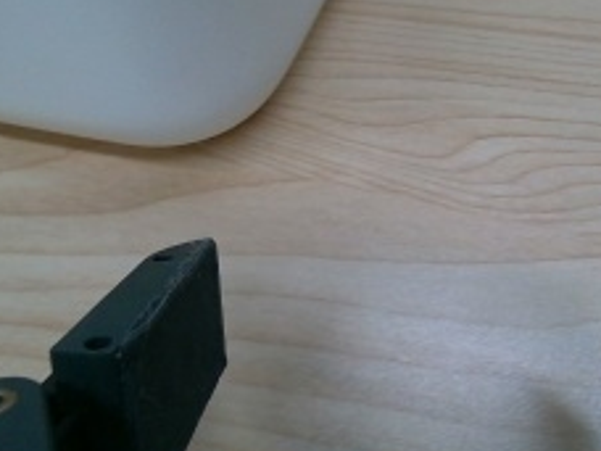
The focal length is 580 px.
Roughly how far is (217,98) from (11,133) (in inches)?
2.64

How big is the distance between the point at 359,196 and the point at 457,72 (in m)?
0.053

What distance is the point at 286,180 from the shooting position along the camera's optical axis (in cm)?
14.8

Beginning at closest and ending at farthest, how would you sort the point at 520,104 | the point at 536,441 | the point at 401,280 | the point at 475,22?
the point at 536,441, the point at 401,280, the point at 520,104, the point at 475,22

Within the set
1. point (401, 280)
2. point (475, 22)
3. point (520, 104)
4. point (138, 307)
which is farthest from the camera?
point (475, 22)

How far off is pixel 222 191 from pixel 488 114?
0.243ft

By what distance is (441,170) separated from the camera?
144 millimetres

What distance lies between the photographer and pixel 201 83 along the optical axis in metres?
0.131

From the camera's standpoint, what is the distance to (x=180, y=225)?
14.3 cm

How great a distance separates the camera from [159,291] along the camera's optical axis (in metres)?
0.080

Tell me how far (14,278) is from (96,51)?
56mm

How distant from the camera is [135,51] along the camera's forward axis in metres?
0.120

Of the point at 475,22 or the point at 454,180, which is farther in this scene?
the point at 475,22

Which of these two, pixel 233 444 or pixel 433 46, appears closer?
pixel 233 444

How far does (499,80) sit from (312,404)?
4.16 inches

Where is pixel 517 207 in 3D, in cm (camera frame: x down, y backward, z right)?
(-0.5, -13.6, 5.3)

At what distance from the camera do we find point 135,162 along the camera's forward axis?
156 mm

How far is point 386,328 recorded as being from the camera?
0.400 ft

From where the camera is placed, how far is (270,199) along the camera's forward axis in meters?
0.145

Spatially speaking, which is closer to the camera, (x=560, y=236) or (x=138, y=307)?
(x=138, y=307)

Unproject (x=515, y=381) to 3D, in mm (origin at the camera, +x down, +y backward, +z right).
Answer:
(32, -112, 44)

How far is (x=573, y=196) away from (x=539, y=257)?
0.021 m

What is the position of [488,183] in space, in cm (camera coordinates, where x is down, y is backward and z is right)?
(-1.1, -14.1, 4.8)
